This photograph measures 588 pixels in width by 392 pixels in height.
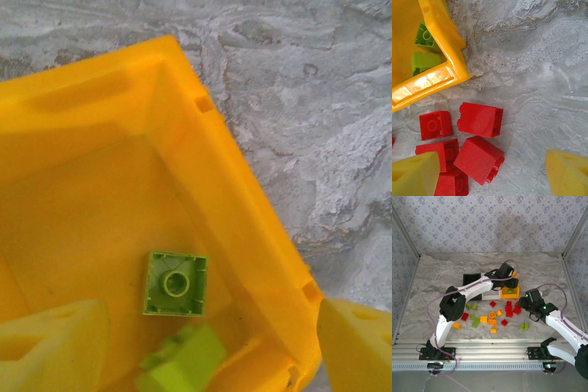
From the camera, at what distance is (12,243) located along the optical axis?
17.0cm

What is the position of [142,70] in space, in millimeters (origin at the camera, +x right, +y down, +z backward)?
(-23, -54, -137)

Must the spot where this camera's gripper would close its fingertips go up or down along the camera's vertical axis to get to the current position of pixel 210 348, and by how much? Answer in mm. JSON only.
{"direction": "down", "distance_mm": 41}

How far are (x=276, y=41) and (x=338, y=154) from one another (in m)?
0.103

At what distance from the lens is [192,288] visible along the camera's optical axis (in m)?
0.171

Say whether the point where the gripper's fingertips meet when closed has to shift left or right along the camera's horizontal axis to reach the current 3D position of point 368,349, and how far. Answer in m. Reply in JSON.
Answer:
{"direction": "right", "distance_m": 0.030}

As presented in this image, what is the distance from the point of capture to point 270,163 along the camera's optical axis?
225mm

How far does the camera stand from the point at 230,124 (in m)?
0.225

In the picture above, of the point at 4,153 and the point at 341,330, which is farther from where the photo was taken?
the point at 4,153

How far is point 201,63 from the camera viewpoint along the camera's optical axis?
0.752 ft

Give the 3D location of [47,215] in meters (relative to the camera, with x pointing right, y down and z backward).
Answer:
(-0.082, 0.011, -0.178)

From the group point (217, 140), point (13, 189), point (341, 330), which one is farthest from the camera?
point (13, 189)

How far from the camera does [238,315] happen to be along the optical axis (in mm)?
193

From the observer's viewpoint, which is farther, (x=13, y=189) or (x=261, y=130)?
(x=261, y=130)

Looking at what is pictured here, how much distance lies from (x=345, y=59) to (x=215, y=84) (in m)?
0.125

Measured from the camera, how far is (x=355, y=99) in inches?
10.21

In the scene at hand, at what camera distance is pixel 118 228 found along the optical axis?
0.186 m

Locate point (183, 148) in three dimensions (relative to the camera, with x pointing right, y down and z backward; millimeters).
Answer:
(-6, -24, -163)

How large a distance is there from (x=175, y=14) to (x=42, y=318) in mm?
226

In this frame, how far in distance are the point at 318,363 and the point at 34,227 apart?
0.160 metres

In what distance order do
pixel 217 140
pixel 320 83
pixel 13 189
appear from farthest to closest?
1. pixel 320 83
2. pixel 13 189
3. pixel 217 140

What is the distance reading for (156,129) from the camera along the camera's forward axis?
0.183 m

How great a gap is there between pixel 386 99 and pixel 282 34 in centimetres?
10.7

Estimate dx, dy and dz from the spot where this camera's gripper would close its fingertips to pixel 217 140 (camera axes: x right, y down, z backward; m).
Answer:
(0.004, -0.058, -0.041)

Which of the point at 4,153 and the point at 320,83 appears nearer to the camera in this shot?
the point at 4,153

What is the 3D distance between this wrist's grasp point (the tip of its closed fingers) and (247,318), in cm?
10.7

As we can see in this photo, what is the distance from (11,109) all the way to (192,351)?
0.128m
